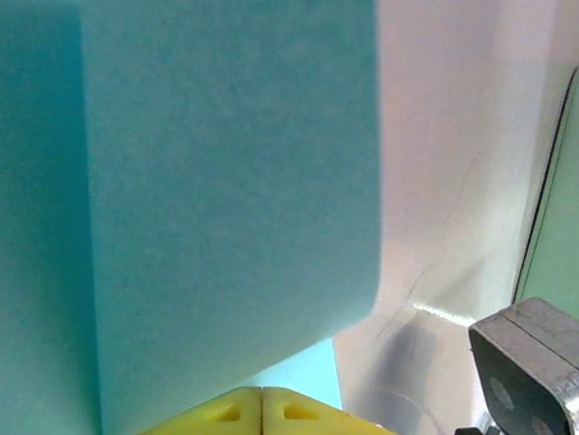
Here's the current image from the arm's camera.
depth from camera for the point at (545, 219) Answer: I'd estimate 15 inches.
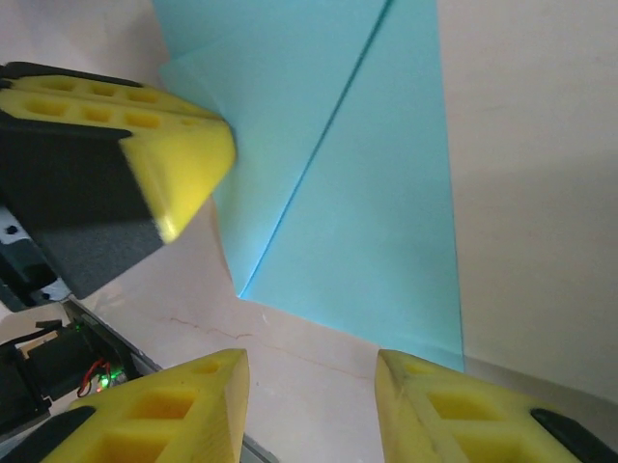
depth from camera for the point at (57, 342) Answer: I'd estimate 16 inches.
